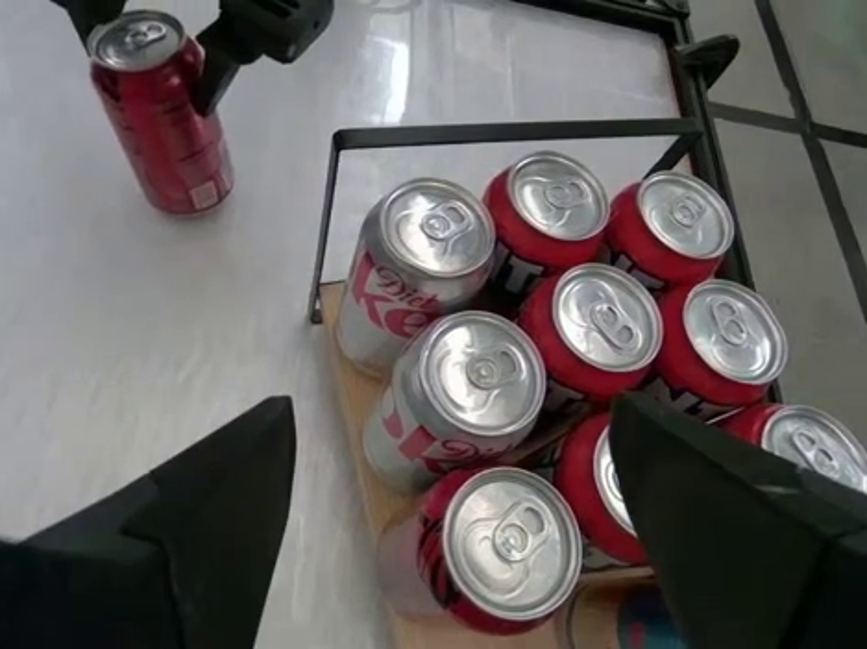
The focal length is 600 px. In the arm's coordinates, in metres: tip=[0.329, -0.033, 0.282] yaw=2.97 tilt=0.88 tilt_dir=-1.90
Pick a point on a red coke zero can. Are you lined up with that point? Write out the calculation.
Red coke zero can: pixel (670, 230)
Where the gripper would land if lowered vertically: (323, 597)
Offset right in the picture ≈ 0.149 m
Offset up in the picture ≈ 0.157 m
Picture right, in the arm's axes = (cos(yaw), sin(yaw)) = (cos(2.97), sin(2.97)) = (-0.985, 0.171)
Picture up, in the arm's axes = (-sin(yaw), cos(yaw)) = (-0.171, -0.985)
Move = offset right × picture right + offset up × picture up = 0.149 × (-0.985, 0.171) + 0.157 × (-0.171, -0.985) = (-0.174, -0.129) m
New position = tip + move = (0.329, -0.033) + (-0.174, -0.129) = (0.155, -0.162) m
Distance to move = √((-0.174)² + (-0.129)²) = 0.217 m
Lined up (within 0.02 m)? 0.217 ≥ 0.02, so no
